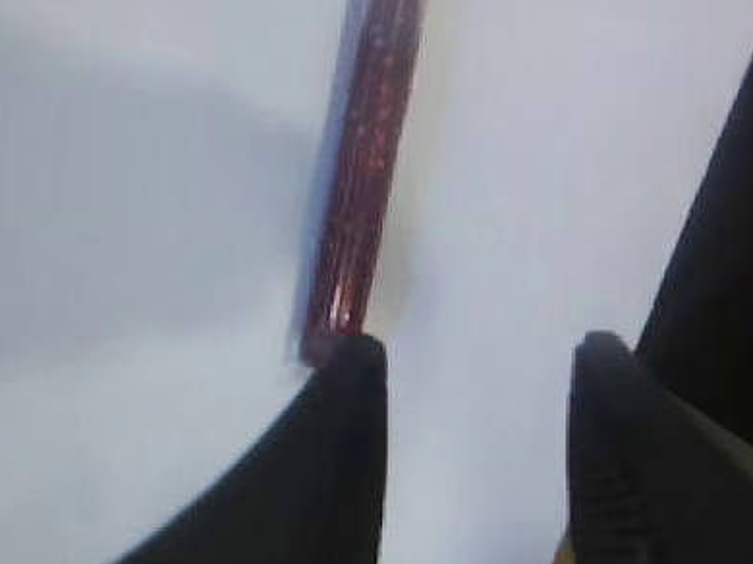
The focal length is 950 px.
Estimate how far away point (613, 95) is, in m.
0.227
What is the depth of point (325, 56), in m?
0.213
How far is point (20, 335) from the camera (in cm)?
21.7
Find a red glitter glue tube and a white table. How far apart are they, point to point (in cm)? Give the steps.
Red glitter glue tube: pixel (375, 87), depth ≈ 20.5 cm
White table: pixel (78, 8), depth ≈ 20.2 cm
Gap in the image plane ≈ 6.4 cm
Depth gap = 20.5 - 20.2 = 0.3 cm
Straight-line distance = sqrt(gap in the image plane^2 + depth gap^2) = sqrt(6.4^2 + 0.3^2) = 6.4 cm
